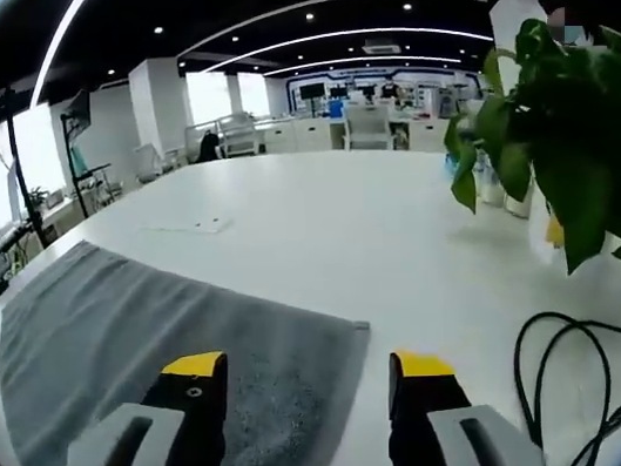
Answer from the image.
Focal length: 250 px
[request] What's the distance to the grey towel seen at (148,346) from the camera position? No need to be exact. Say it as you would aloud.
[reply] Eighteen centimetres
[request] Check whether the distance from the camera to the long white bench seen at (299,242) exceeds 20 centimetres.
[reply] Yes
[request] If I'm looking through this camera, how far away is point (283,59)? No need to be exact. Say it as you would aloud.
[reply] Five hundred fifty-three centimetres
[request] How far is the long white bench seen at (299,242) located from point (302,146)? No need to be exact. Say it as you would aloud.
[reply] Two hundred forty-eight centimetres
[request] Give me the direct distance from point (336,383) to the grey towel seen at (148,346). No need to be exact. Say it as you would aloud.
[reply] Seventeen centimetres
